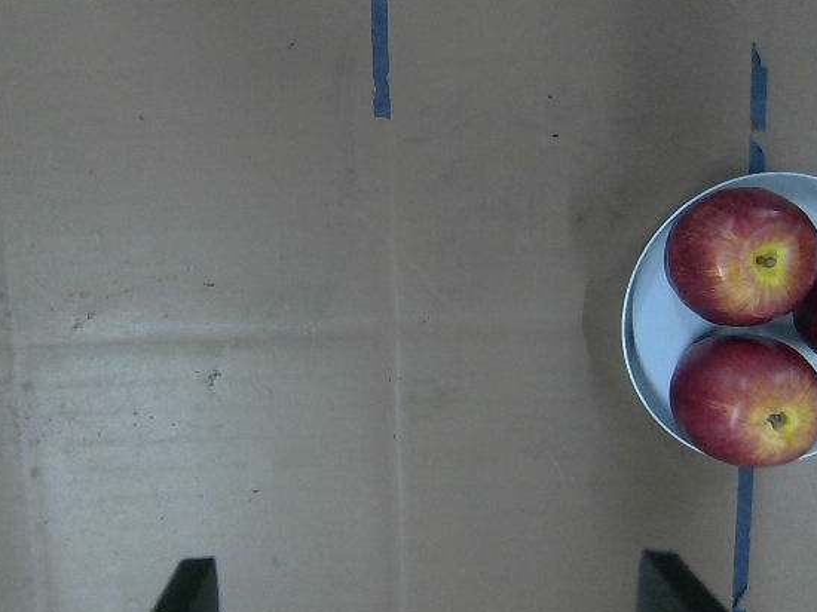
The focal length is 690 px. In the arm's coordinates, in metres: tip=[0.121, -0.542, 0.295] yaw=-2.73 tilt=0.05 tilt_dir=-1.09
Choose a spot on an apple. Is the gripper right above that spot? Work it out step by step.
Apple: pixel (744, 248)
Where the gripper would land: (397, 386)
Offset right in the image ≈ 0.187 m
Offset up in the image ≈ 0.082 m
Image right, in the arm's axes = (cos(yaw), sin(yaw)) = (cos(-2.73), sin(-2.73)) = (-0.916, -0.400)
Image up, in the arm's axes = (-sin(yaw), cos(yaw)) = (0.400, -0.916)
Move = offset right · image right + offset up · image up = 0.187 · (-0.916, -0.400) + 0.082 · (0.400, -0.916) = (-0.138, -0.150) m
Target = tip + move = (0.121, -0.542) + (-0.138, -0.150) = (-0.017, -0.692) m
Length of the move = √((-0.138)² + (-0.150)²) = 0.204 m
Lined up (within 0.02 m)? 0.204 ≥ 0.02, so no
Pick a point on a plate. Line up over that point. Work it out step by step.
Plate: pixel (658, 326)
Where the gripper would land: (397, 386)
Offset right in the image ≈ 0.166 m
Offset up in the image ≈ 0.036 m
Image right, in the arm's axes = (cos(yaw), sin(yaw)) = (cos(-2.73), sin(-2.73)) = (-0.916, -0.400)
Image up, in the arm's axes = (-sin(yaw), cos(yaw)) = (0.400, -0.916)
Move = offset right · image right + offset up · image up = 0.166 · (-0.916, -0.400) + 0.036 · (0.400, -0.916) = (-0.138, -0.099) m
Target = tip + move = (0.121, -0.542) + (-0.138, -0.099) = (-0.017, -0.641) m
Length of the move = √((-0.138)² + (-0.099)²) = 0.170 m
Lined up to begin with (within 0.02 m)? 0.170 ≥ 0.02, so no
